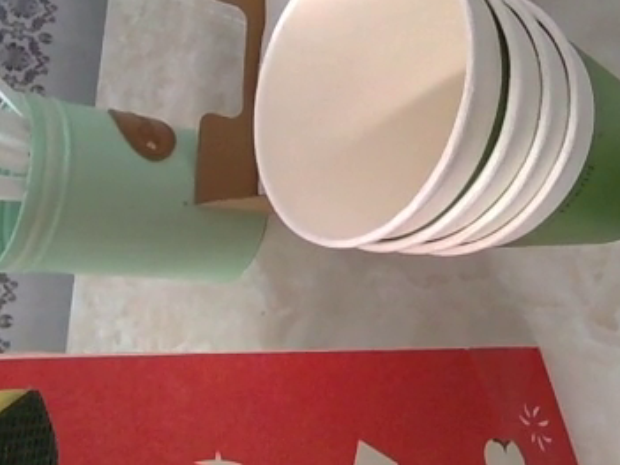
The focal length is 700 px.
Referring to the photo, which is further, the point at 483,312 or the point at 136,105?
the point at 136,105

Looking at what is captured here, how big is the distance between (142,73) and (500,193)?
538 millimetres

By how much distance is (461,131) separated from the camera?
16.0 cm

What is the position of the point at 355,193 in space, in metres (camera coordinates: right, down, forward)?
(0.015, -0.013, 0.223)

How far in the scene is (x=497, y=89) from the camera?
164mm

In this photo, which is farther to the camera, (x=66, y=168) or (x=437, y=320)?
(x=66, y=168)

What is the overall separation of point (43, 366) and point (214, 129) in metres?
0.29

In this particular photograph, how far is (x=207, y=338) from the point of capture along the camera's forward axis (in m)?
0.53

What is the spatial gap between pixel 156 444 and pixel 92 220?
0.25 meters

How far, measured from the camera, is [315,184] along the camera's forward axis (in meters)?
0.22

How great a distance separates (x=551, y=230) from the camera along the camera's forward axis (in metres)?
0.22

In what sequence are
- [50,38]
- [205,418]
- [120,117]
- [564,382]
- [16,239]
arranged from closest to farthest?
1. [205,418]
2. [564,382]
3. [16,239]
4. [120,117]
5. [50,38]

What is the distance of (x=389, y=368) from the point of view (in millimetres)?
244

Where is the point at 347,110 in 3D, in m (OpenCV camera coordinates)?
(0.013, -0.041, 0.232)

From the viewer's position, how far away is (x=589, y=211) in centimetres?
22.3

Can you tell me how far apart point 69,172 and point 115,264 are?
70 millimetres

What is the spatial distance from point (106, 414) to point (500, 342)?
0.20m

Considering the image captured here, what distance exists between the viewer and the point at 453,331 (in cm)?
35.0

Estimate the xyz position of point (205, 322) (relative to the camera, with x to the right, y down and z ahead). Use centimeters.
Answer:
(-7.5, 6.5, 52.9)

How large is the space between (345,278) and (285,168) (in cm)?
20.5

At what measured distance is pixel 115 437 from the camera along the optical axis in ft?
0.59

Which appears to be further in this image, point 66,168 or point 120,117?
point 120,117

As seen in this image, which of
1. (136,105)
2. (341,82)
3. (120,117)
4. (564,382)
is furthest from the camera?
(136,105)
